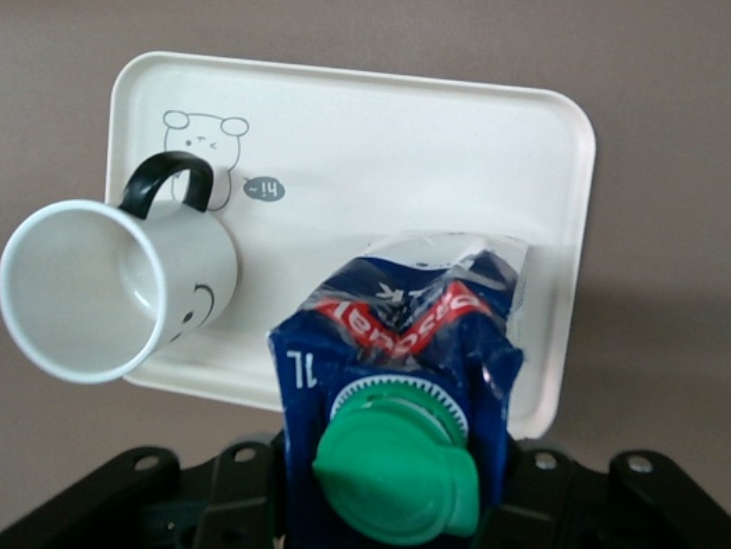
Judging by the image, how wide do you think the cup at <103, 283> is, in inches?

3.3 inches

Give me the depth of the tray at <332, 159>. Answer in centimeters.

34.3 centimeters

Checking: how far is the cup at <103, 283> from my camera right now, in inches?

13.1 inches

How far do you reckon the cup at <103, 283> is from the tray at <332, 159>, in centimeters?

16.1 centimeters

